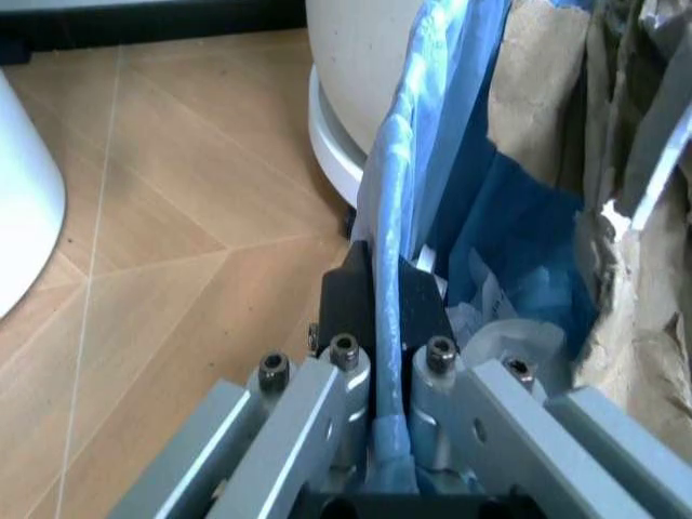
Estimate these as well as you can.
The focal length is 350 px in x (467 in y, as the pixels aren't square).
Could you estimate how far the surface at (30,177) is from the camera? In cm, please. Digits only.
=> 46.2
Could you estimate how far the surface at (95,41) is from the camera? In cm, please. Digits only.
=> 70.8
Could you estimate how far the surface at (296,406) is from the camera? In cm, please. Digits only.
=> 7.6
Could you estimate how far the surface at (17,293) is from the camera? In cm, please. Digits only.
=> 46.2
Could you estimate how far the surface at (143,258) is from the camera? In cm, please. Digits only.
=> 51.8
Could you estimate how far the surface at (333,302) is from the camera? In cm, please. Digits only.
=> 11.0
